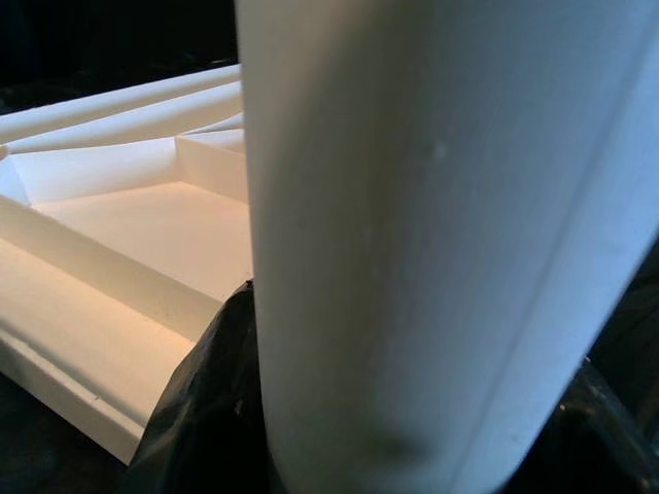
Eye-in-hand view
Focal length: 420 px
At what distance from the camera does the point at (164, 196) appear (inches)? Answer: 9.9 inches
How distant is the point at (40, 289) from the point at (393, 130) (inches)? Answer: 6.8 inches
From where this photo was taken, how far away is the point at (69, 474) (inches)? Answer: 4.8 inches
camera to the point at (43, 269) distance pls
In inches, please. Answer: 6.8 inches
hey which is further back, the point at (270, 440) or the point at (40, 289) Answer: The point at (40, 289)
